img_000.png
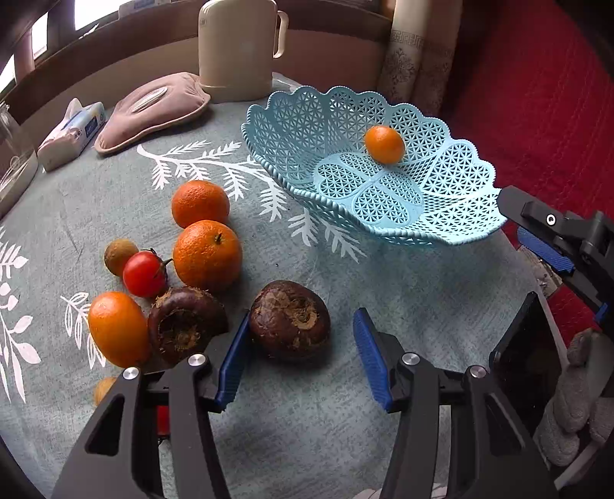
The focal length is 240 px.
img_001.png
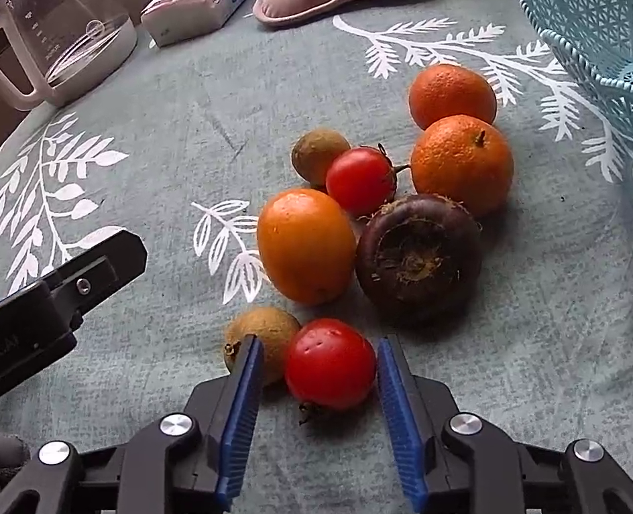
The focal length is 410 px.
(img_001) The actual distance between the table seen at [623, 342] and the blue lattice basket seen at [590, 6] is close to 0.198 m.
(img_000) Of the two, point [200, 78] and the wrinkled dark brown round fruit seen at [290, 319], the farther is point [200, 78].
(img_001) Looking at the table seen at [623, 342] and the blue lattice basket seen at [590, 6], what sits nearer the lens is the table.
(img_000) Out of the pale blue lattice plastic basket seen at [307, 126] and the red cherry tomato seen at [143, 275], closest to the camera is the red cherry tomato.
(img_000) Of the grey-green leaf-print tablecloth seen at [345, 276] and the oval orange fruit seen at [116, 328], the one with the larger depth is the grey-green leaf-print tablecloth.
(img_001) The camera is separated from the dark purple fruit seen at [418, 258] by 0.128 m.
